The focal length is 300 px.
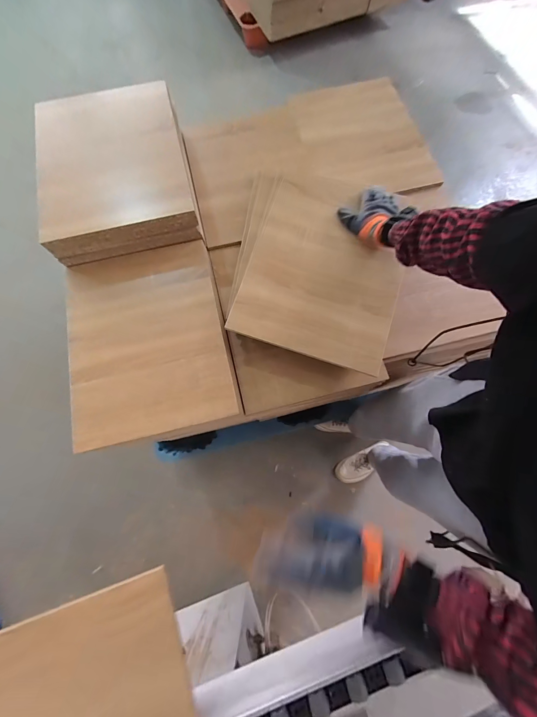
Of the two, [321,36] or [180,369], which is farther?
[321,36]

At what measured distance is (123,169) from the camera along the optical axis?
68.2 cm

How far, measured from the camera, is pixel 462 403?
46.1 cm

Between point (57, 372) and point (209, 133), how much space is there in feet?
4.35

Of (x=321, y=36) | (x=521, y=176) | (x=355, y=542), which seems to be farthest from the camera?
(x=321, y=36)

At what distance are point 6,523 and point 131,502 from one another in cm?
52.2

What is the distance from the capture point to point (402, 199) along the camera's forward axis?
749 mm

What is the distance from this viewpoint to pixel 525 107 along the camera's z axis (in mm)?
1863

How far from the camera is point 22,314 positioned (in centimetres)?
145.2

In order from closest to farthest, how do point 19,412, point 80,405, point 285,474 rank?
1. point 80,405
2. point 285,474
3. point 19,412

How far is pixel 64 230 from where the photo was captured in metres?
0.61

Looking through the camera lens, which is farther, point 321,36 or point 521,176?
point 321,36

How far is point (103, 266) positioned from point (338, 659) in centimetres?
82.2

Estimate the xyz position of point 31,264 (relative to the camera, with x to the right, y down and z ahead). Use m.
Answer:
(-1.141, -0.451, 1.419)

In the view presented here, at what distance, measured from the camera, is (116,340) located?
0.65m

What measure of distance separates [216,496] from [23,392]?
105.8 cm

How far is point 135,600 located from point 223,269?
24.57 inches

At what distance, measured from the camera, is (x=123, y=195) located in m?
0.66

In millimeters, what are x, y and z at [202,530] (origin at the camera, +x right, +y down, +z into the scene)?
(-253, 656, 1164)

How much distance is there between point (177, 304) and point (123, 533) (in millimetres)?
996

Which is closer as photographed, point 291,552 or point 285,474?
point 291,552

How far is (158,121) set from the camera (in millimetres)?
682

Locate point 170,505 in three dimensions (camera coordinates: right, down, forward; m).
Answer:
(-0.375, 0.558, 1.158)
